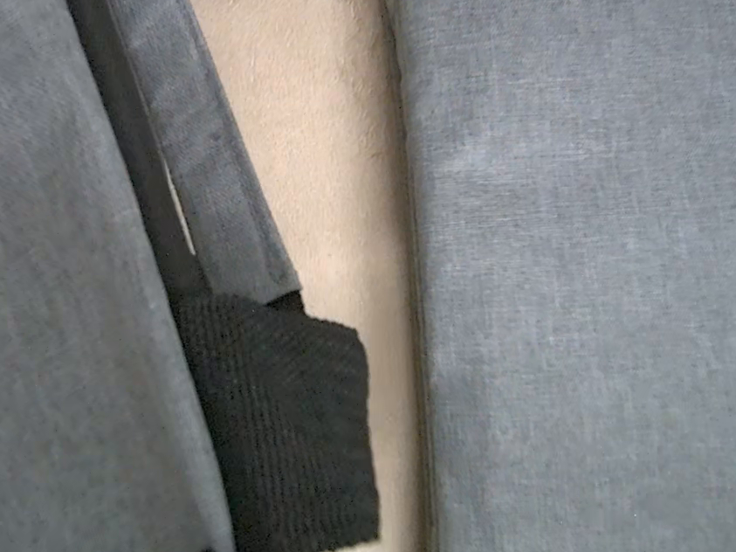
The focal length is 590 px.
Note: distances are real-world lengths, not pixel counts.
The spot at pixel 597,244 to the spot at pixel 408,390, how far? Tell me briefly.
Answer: Around 7.3 centimetres.
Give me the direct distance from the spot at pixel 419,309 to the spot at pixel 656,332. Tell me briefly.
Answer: That's roughly 6.9 centimetres.
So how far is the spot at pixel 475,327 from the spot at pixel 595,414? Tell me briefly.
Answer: Close to 4.2 centimetres.
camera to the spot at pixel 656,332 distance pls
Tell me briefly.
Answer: It's 19.5 centimetres away.
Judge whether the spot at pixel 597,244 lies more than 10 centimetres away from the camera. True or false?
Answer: true
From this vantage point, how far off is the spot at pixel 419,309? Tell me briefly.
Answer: Approximately 19.1 centimetres.
